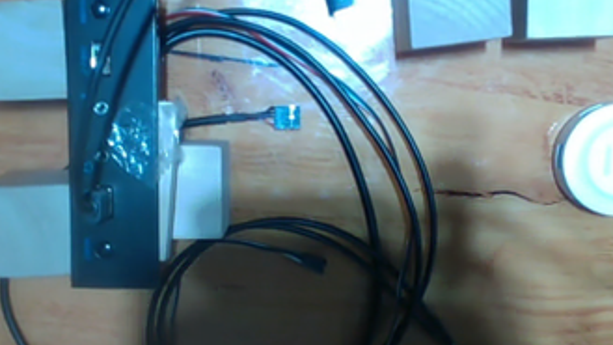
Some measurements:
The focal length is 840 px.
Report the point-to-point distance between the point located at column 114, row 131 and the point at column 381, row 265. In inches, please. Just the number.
7
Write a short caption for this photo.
A black panel with long dark cables lies among pale blocks and a round white-topped object.
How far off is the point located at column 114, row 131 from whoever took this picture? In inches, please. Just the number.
15
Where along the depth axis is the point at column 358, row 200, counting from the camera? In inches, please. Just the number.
19
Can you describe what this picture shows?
Seen from above, a black panel with ports and looping black cables sits beside several pale blocks, with a round white-topped object at the right edge.
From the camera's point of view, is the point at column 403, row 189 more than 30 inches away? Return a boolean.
false
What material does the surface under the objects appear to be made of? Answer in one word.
Wood
